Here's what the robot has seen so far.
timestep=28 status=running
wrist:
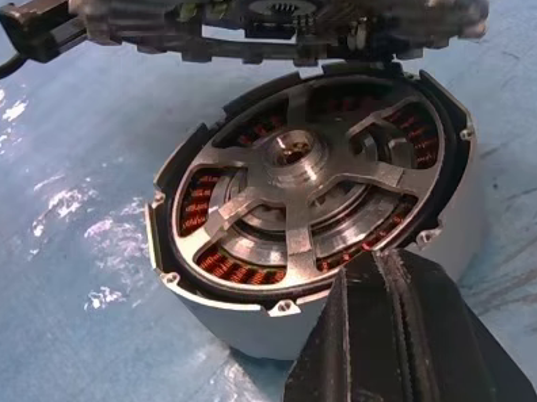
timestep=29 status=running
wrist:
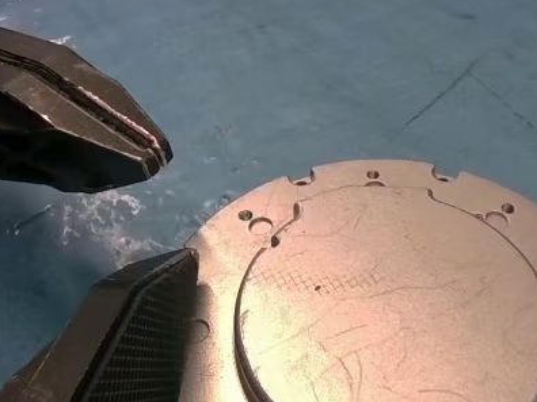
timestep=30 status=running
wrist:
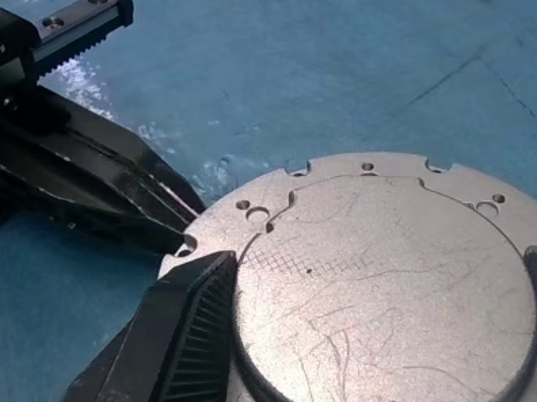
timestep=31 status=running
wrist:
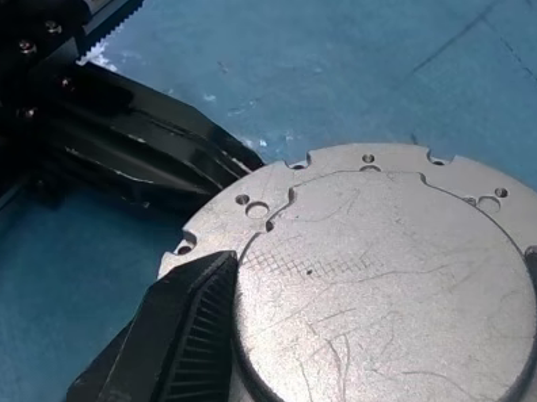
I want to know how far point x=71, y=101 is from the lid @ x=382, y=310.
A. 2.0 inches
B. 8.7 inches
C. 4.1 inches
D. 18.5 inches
C
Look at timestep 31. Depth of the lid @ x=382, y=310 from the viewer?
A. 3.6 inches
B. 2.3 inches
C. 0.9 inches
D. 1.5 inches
A
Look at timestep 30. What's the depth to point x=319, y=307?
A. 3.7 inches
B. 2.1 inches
A
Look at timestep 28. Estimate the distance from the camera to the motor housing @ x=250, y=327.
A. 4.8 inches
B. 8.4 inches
A
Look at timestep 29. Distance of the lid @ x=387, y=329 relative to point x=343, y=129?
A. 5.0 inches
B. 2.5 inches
A
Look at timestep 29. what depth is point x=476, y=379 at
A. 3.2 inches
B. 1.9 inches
A
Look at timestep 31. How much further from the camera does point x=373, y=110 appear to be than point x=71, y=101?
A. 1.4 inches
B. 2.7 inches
A
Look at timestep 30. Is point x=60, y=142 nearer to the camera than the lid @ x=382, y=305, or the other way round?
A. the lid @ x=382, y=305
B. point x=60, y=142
A
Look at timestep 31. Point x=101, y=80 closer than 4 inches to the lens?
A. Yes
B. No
B
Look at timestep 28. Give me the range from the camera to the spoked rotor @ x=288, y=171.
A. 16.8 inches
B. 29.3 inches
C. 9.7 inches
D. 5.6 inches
D
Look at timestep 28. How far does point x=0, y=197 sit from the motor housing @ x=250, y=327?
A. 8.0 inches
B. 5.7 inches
A
